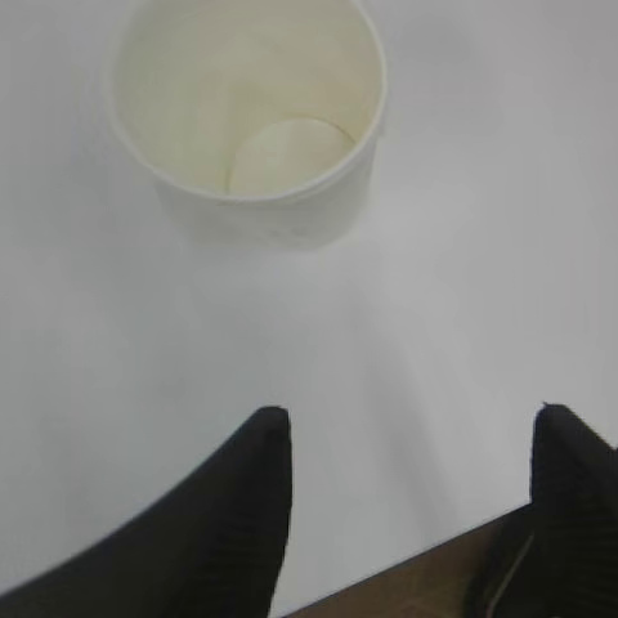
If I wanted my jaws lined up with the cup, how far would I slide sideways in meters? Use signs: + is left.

+0.057

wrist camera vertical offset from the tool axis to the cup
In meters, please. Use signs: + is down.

-0.053

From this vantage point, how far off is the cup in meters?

0.226

